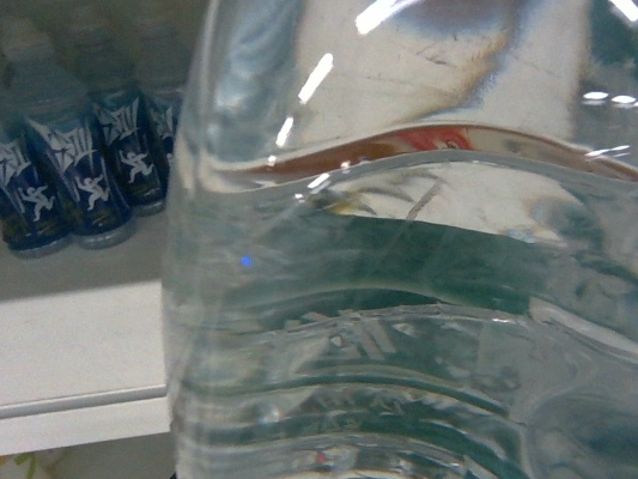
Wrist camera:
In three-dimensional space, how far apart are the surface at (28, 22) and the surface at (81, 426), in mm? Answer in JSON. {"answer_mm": 354}
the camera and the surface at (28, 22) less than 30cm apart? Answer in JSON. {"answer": false}
